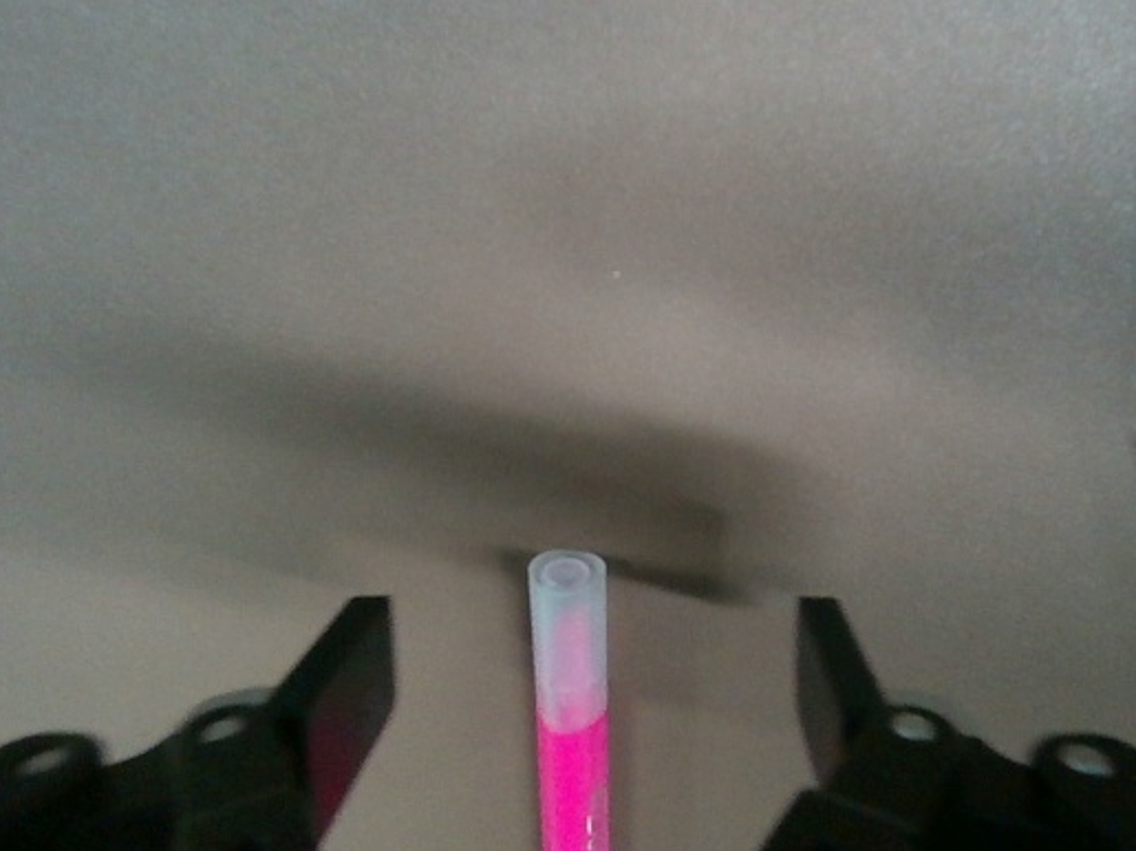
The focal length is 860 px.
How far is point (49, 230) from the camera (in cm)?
15.9
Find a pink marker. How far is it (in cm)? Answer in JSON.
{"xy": [570, 719], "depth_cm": 17.9}
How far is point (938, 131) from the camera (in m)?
0.141
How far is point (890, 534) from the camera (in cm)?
16.8
